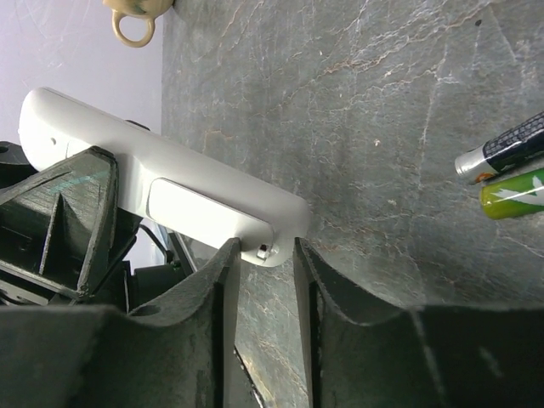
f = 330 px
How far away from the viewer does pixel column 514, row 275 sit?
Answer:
3.7 inches from the camera.
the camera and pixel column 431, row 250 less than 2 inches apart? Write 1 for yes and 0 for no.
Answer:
0
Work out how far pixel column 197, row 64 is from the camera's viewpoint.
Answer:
Approximately 14.6 inches.
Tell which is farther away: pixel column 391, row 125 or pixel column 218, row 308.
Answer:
pixel column 391, row 125
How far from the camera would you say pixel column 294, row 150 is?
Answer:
I'd estimate 7.8 inches.
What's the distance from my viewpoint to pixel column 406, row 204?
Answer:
It's 5.0 inches away.
